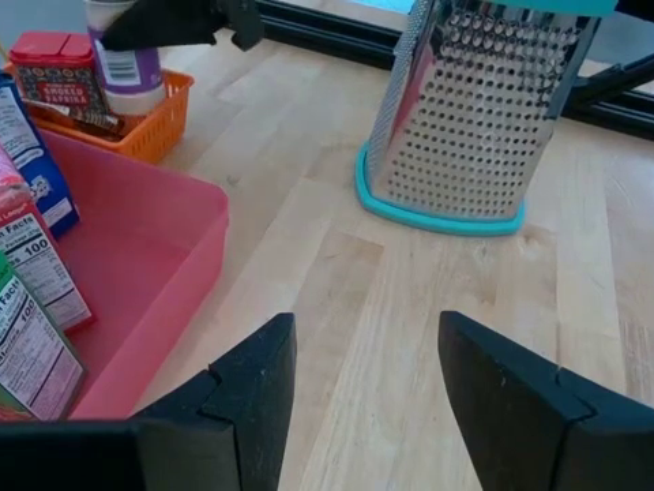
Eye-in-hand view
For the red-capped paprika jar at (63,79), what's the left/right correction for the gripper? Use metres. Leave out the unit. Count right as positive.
-0.222
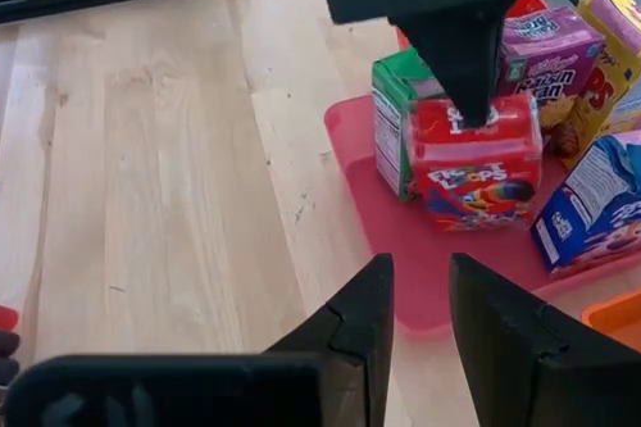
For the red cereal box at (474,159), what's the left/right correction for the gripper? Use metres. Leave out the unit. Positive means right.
0.041
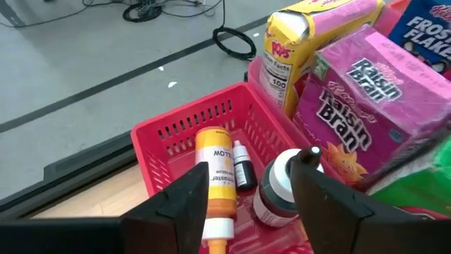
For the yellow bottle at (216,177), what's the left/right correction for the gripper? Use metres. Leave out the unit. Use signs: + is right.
-0.019
